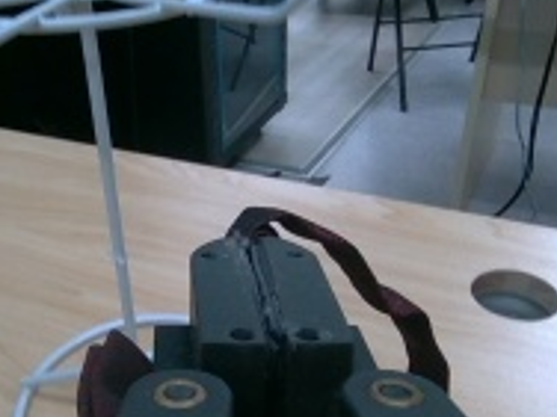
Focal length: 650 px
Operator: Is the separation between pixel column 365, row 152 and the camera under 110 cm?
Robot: No.
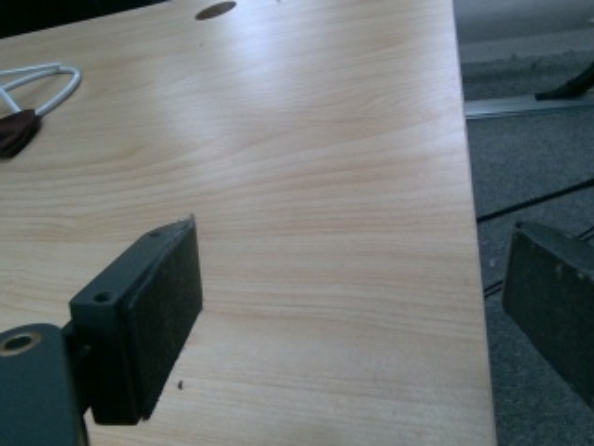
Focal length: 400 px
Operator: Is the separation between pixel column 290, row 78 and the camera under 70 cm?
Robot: Yes.
